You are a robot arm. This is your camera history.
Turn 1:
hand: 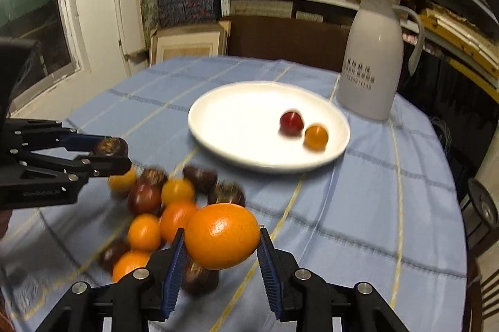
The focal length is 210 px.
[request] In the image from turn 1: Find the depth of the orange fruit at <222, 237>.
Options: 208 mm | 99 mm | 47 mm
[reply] 99 mm
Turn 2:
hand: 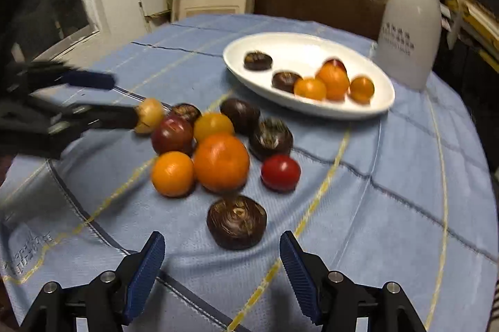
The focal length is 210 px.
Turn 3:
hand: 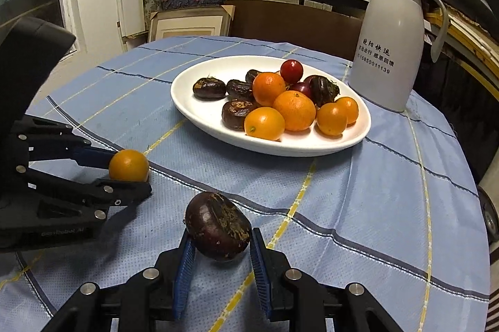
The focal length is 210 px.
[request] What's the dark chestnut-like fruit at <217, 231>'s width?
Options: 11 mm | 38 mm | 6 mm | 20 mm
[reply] 38 mm
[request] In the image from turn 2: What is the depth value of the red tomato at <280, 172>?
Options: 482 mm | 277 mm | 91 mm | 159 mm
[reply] 159 mm
